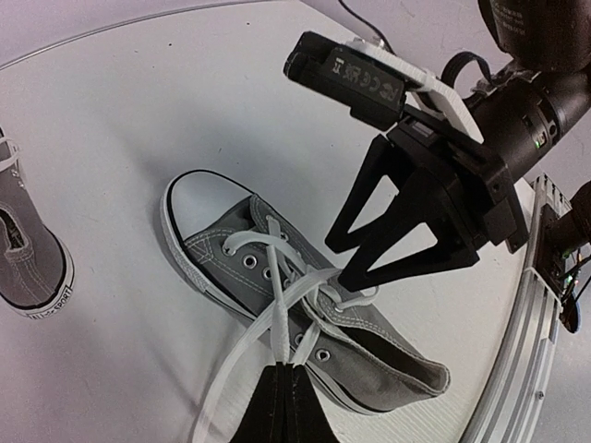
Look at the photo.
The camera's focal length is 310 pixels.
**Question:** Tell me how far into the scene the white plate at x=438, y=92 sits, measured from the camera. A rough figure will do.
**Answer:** The white plate at x=438, y=92 sits about 12 centimetres away.

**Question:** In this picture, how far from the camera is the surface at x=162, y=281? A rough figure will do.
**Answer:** That's 23 centimetres.

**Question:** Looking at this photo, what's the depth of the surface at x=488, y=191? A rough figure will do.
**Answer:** I'd estimate 11 centimetres.

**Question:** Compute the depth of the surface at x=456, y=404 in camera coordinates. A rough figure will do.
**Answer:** I'd estimate 23 centimetres.

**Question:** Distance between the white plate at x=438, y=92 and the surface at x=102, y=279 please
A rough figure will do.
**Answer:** The distance is about 25 centimetres.

